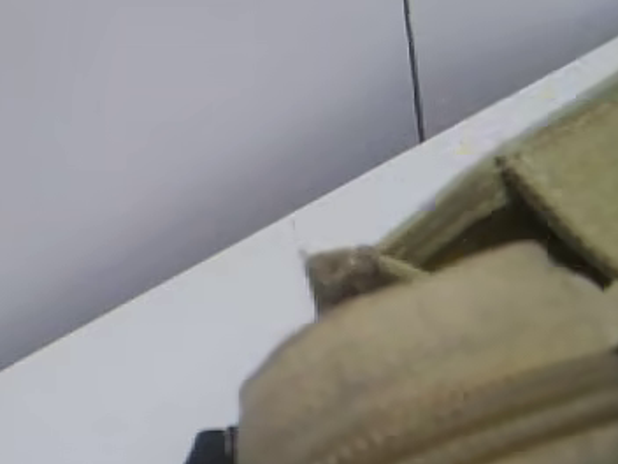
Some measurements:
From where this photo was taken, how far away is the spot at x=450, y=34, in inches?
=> 23.3 in
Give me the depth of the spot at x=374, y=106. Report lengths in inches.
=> 22.5 in
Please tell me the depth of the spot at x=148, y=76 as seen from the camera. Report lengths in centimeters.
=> 45.5 cm
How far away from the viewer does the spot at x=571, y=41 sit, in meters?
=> 0.675 m
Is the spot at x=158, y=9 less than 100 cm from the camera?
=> Yes
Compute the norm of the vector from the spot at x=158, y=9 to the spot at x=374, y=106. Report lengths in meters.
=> 0.176 m
